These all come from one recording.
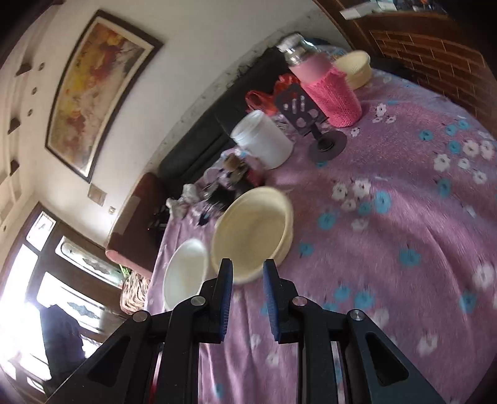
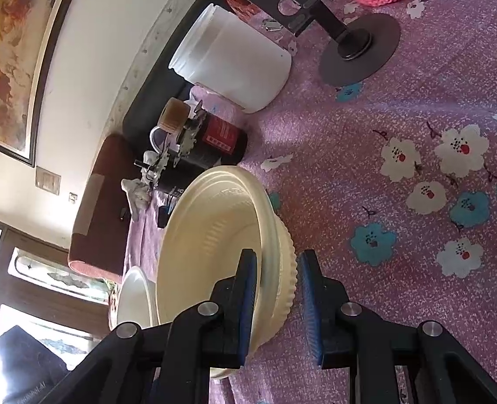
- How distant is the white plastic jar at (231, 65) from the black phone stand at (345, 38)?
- 0.107 meters
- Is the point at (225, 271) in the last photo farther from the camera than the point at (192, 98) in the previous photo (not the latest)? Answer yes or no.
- no
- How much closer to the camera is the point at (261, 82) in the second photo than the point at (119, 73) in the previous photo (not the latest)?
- 0.836 meters
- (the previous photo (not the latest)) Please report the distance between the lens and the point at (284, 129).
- 0.446 meters
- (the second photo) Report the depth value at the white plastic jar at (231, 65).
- 0.228 meters
